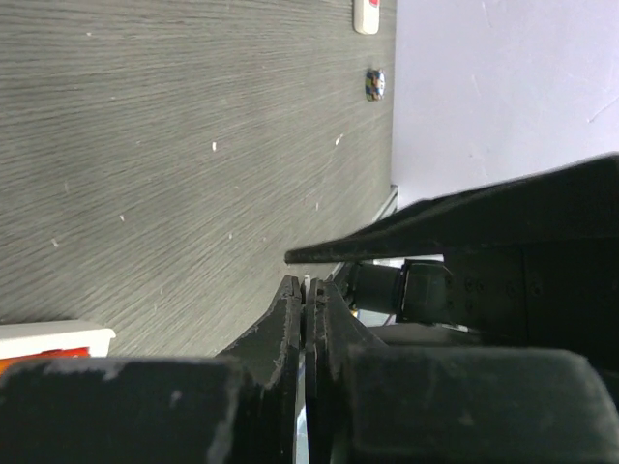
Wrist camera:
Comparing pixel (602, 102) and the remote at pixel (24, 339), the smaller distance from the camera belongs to the remote at pixel (24, 339).
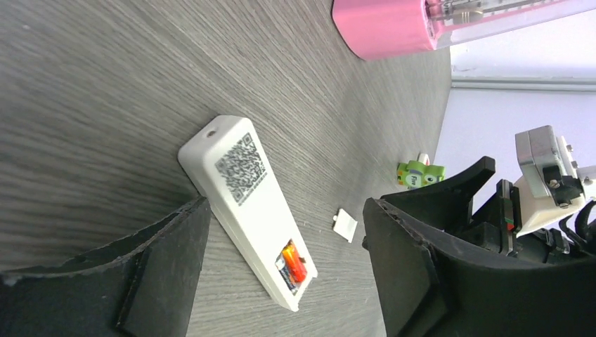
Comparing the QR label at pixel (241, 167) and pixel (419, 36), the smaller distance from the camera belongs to the QR label at pixel (241, 167).
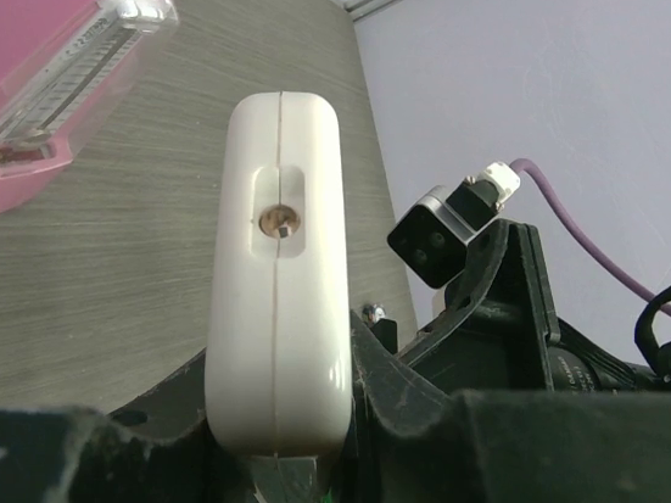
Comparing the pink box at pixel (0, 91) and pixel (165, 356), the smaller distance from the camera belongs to the pink box at pixel (0, 91).
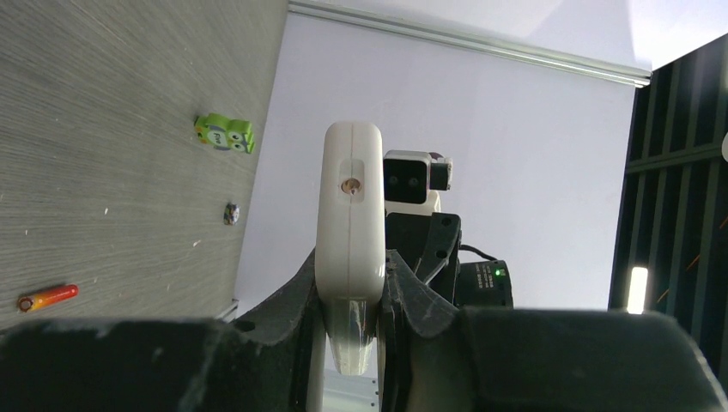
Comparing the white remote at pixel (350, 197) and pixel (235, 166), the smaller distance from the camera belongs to the white remote at pixel (350, 197).
